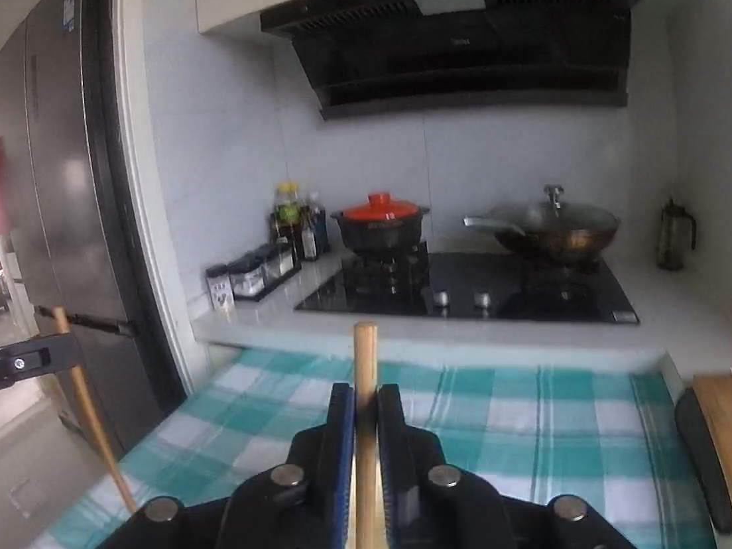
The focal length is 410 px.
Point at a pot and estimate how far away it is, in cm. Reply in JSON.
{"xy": [378, 227], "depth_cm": 94.3}
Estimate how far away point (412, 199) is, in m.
1.239
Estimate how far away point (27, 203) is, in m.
1.036
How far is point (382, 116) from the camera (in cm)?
117.5
